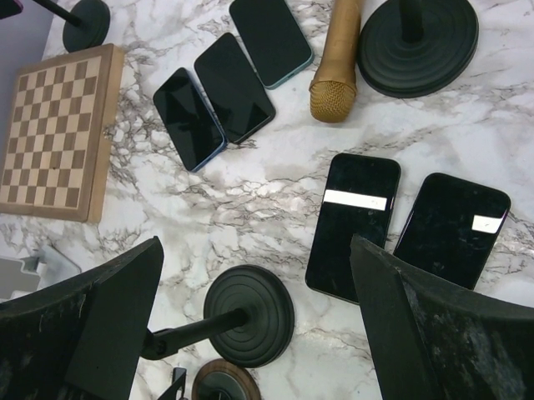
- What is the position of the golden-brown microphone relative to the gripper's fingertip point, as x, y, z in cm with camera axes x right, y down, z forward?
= (6.8, -13.1, 17.0)
